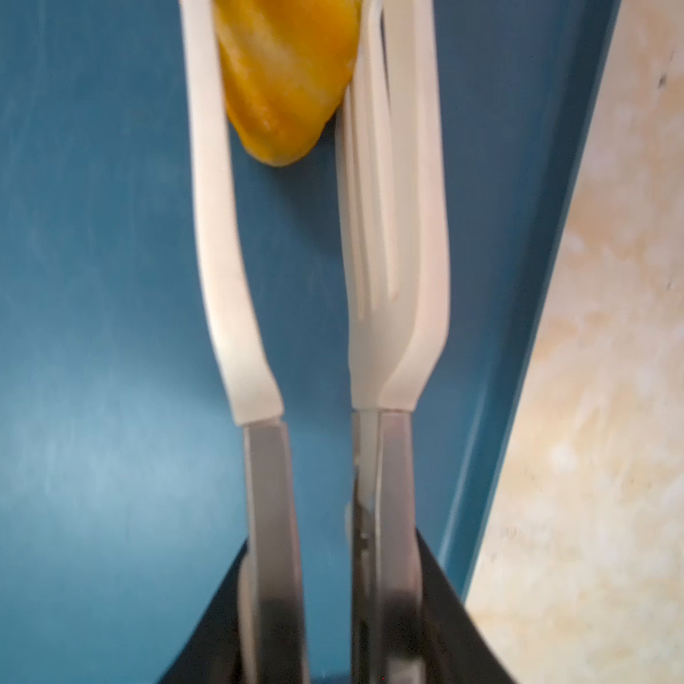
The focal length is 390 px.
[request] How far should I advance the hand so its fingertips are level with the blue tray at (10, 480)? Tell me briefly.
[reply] 29 millimeters forward.
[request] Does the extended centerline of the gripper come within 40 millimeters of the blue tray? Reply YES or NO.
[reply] NO
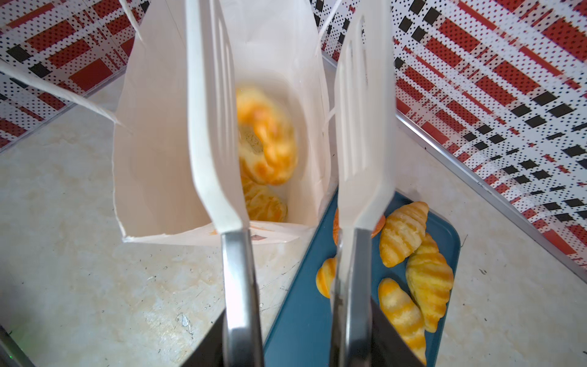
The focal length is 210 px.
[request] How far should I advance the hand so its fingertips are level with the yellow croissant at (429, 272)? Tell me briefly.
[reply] 179 millimeters forward.
